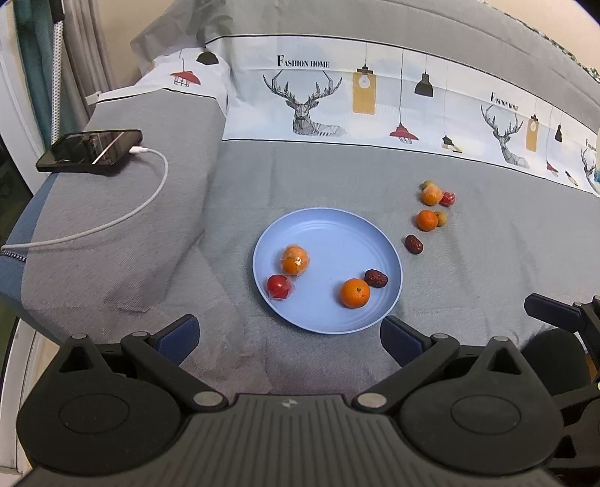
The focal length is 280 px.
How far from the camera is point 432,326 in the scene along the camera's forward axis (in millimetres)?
333

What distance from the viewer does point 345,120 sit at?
24.70 inches

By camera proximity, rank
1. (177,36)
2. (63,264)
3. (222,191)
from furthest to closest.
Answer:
(177,36) > (222,191) > (63,264)

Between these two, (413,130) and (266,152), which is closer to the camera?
(266,152)

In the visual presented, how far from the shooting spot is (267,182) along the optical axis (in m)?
0.491

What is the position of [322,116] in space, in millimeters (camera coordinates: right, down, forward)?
(72, -330, 627)

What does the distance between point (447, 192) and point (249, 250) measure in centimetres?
38.3

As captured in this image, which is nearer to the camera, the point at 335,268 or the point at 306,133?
the point at 335,268

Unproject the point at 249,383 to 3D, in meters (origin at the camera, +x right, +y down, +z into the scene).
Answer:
(-0.046, 0.139, 0.270)

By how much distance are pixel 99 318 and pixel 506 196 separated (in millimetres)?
765

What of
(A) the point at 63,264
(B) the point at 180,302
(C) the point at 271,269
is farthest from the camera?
(C) the point at 271,269

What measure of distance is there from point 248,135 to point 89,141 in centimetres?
36.9

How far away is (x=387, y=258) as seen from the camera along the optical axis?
383 millimetres

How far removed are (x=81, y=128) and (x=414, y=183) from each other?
36.48 inches

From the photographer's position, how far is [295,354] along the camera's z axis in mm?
312

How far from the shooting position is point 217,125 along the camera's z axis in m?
0.450

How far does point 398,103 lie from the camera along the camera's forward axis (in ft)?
2.024

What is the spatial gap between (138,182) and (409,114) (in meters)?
0.661

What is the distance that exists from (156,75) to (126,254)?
1.386 ft

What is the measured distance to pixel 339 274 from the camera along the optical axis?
0.377 meters

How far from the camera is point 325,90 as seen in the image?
609mm

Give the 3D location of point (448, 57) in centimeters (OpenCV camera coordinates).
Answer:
(41.4, -51.9, 52.4)

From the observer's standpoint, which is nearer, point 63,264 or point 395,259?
point 63,264
